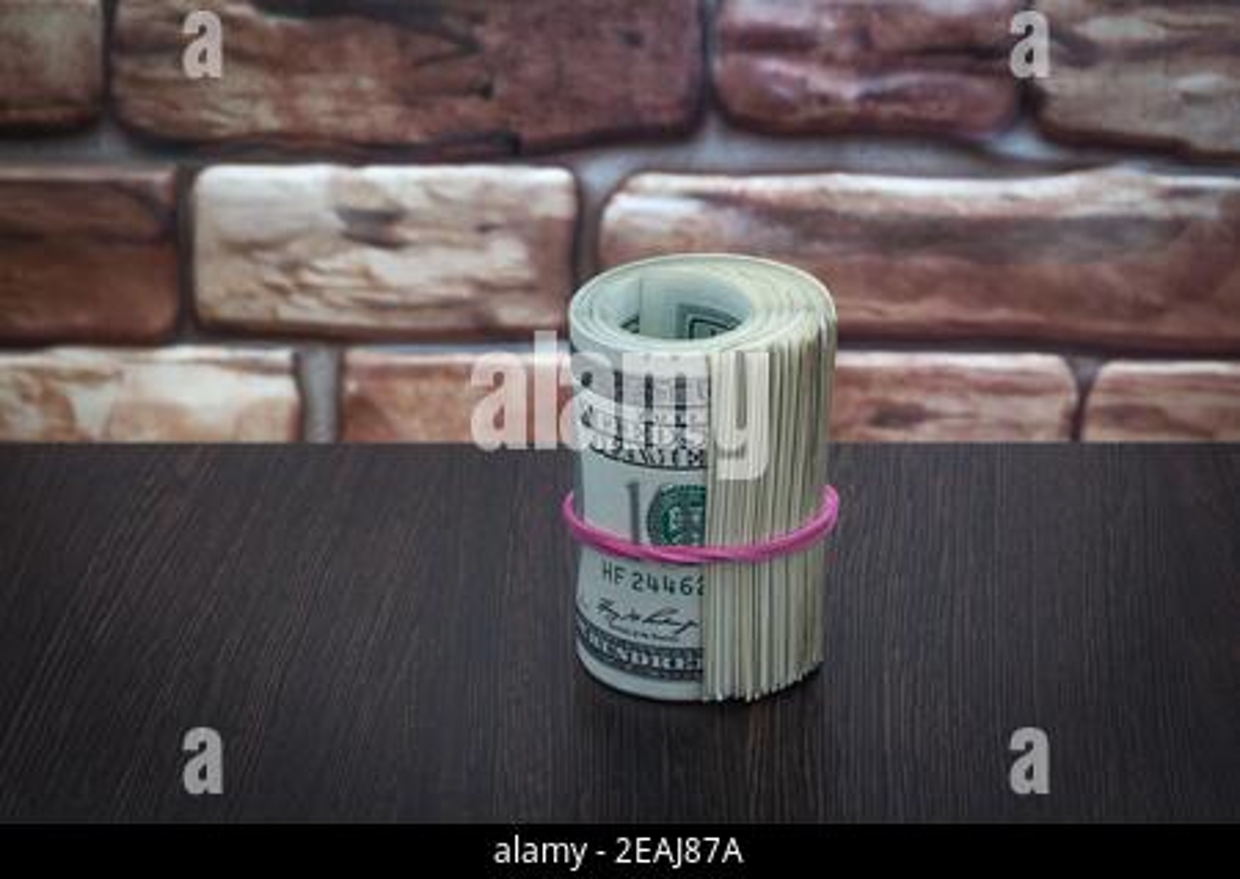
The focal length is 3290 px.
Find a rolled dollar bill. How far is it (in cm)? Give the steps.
Position in the image: (698, 469)
Edge pixels: (698, 695), (704, 254)
Span in the image = sqrt((704 - 698)^2 + (695 - 254)^2) = 441 px
Real span ≈ 7.6 cm
Distance from the camera = focal length * real span / span in the image = 3290 * 7.6 / 441 = 56.7 cm
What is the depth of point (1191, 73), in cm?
81.4
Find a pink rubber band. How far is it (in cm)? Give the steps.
Position in the image: (706, 552)
Edge pixels: (580, 541), (833, 527)
Span in the image = sqrt((833 - 580)^2 + (541 - 527)^2) = 253 px
Real span ≈ 4.5 cm
Distance from the camera = focal length * real span / span in the image = 3290 * 4.5 / 253 = 58.5 cm
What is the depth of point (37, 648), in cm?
60.7
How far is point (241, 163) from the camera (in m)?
0.83
